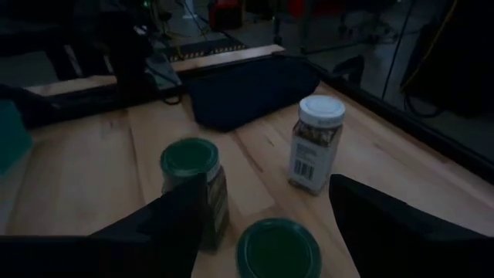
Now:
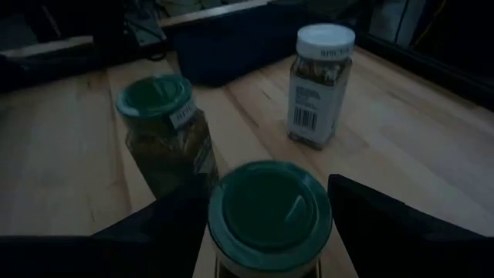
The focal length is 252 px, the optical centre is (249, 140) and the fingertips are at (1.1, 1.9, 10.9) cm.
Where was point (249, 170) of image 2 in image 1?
[265, 224]
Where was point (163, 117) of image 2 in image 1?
[197, 176]
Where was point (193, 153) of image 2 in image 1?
[215, 201]
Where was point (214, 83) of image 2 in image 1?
[224, 129]
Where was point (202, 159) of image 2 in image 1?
[220, 205]
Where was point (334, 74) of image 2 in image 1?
[328, 137]
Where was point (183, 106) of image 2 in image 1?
[212, 167]
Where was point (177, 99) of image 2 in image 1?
[208, 162]
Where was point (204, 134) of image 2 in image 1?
[223, 185]
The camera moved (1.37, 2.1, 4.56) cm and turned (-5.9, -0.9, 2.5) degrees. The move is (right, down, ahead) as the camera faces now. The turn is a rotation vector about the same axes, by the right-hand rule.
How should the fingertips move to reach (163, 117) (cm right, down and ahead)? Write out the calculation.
In image 1: (197, 176)
Lens distortion: small
Without the rotation = (197, 176) rotated by (5.9, 0.9, -2.5) degrees = (203, 152)
Shift in x = 203 - 163 = 40 px
Pixels from centre = 203 - 249 = -46 px
Depth = (focal length × move right - pixels from centre × move ahead) / shift = (252 × 1.37 - (-46) × 4.56) / 40 = (345.24 - (-209.76)) / 40 = 555 / 40 = 13.9 cm
Right of the camera = (x - centre x) × depth / focal length = (163 - 249) × 13.9 / 252 = -4.7 cm
Down from the camera = (y - centre y) × depth / focal length = (117 - 140) × 13.9 / 252 = -1.3 cm
Offset = (right, down, depth) - fingertips = (-4.7, -1.3, 13.9) - (1.1, 1.9, 10.9) = (-5.8, -3.2, 3.0) cm
Between the fingers? no
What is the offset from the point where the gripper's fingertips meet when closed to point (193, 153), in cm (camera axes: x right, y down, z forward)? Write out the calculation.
In image 1: (215, 201)
Lens distortion: small
Without the rotation = (215, 201) rotated by (5.9, 0.9, -2.5) degrees = (222, 175)
Shift in x = 222 - 193 = 29 px
Pixels from centre = 222 - 249 = -27 px
Depth = (focal length × move right - pixels from centre × move ahead) / shift = (252 × 1.37 - (-27) × 4.56) / 29 = (345.24 - (-123.12)) / 29 = 468.36 / 29 = 16.2 cm
Right of the camera = (x - centre x) × depth / focal length = (193 - 249) × 16.2 / 252 = -3.6 cm
Down from the camera = (y - centre y) × depth / focal length = (153 - 140) × 16.2 / 252 = 0.8 cm
Offset = (right, down, depth) - fingertips = (-3.6, 0.8, 16.2) - (1.1, 1.9, 10.9) = (-4.7, -1.1, 5.3) cm
Between the fingers? no
